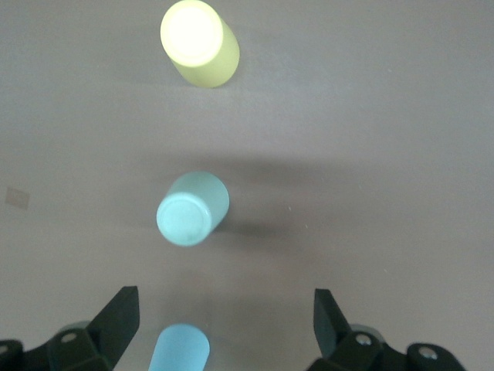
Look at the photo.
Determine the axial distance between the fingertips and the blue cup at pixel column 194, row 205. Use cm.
13.1 centimetres

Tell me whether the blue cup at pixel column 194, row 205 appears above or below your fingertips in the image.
above

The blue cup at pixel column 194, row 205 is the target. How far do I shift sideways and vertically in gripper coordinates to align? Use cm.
left 4.0 centimetres; up 2.7 centimetres

